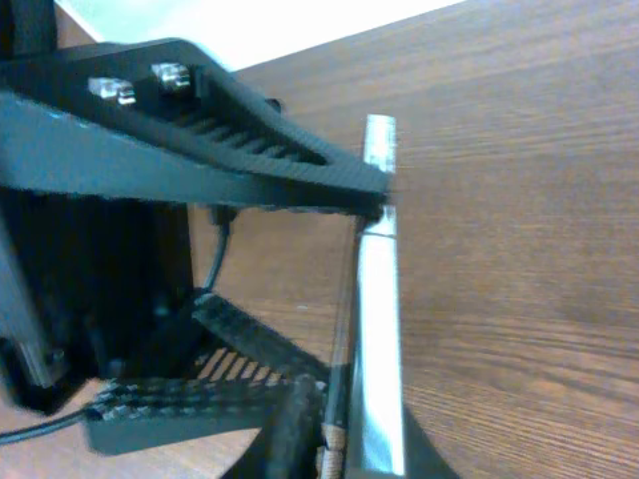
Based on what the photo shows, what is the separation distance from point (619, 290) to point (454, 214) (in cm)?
12.1

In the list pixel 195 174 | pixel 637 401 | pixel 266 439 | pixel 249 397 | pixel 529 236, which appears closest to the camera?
pixel 266 439

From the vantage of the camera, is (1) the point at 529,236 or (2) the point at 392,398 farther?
(1) the point at 529,236

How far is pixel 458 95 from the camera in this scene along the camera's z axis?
0.397 metres

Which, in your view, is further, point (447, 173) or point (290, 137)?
point (447, 173)

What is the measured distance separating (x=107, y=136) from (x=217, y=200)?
23 millimetres

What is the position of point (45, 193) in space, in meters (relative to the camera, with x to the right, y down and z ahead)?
(-0.063, -0.011, 0.104)

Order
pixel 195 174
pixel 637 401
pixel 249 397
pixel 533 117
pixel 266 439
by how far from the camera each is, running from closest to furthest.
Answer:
1. pixel 266 439
2. pixel 195 174
3. pixel 249 397
4. pixel 637 401
5. pixel 533 117

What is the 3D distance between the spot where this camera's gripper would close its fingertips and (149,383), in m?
0.076

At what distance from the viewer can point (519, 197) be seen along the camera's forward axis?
296 mm

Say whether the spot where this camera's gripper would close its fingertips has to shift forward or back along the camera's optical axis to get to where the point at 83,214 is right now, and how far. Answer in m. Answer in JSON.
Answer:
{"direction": "forward", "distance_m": 0.022}

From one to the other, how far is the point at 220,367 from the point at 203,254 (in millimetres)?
322

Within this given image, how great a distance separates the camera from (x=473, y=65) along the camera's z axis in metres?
0.412

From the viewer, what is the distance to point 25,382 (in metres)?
0.135

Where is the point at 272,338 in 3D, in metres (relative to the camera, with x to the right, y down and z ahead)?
(-0.017, 0.037, 0.162)

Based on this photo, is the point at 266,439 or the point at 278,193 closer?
the point at 266,439

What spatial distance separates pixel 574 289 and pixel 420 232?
0.117m

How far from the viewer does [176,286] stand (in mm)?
168

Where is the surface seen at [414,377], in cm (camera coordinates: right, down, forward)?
(5.9, 8.4, 26.1)

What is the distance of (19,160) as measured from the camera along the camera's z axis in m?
0.087

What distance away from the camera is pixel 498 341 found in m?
0.246

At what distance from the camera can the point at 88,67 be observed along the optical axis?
0.306 ft

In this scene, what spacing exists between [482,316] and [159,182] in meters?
0.224

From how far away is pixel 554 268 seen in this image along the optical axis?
9.95 inches

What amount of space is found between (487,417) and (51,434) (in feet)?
1.334

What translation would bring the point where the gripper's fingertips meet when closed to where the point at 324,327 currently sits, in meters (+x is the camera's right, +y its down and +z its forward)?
(-0.002, 0.031, 0.227)

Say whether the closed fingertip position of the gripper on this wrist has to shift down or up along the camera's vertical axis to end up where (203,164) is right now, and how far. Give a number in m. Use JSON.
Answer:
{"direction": "up", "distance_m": 0.050}
